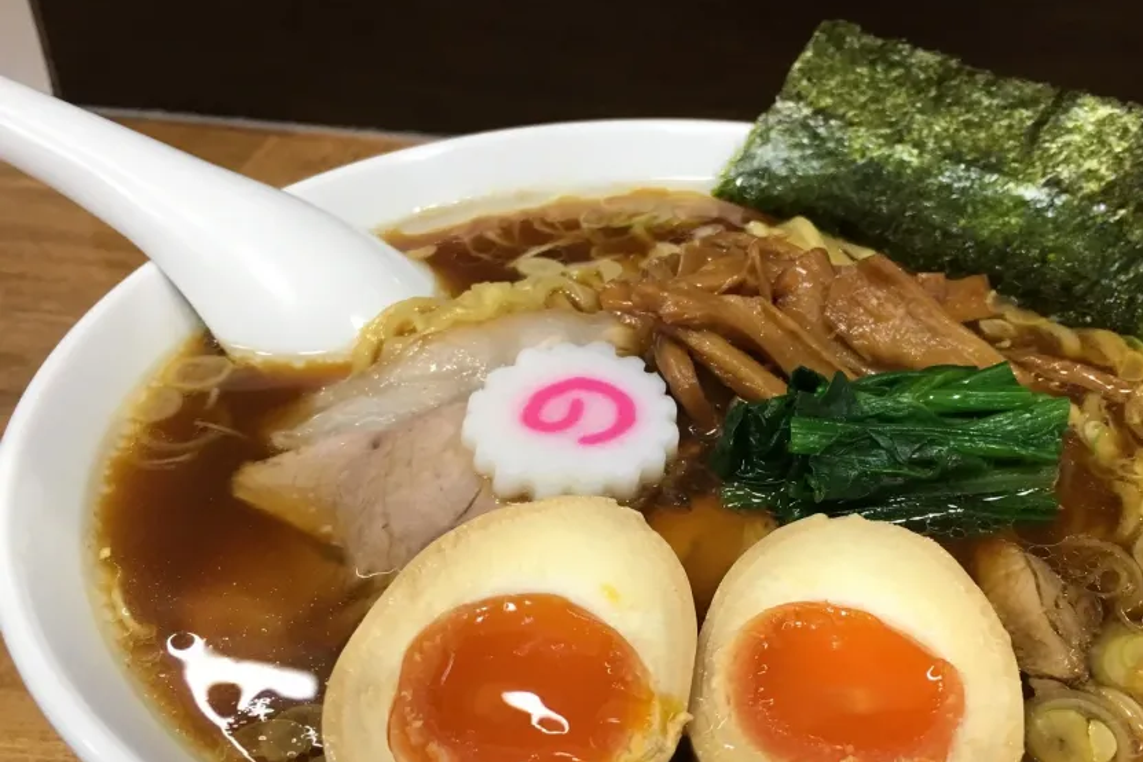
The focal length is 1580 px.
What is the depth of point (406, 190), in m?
0.297
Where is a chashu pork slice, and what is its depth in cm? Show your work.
Pixel: (400, 439)
Edges: (285, 521), (607, 315)
Apparent size = √((607 − 285)² + (521 − 315)²) = 382 px
Actual size ≈ 5.9 cm
Distance = focal length × actual size ÷ apparent size = 1580 × 5.9 ÷ 382 = 24.4 cm
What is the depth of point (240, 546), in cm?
23.2
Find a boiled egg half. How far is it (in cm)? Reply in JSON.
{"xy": [516, 685], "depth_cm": 19.6}
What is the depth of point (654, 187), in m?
0.306
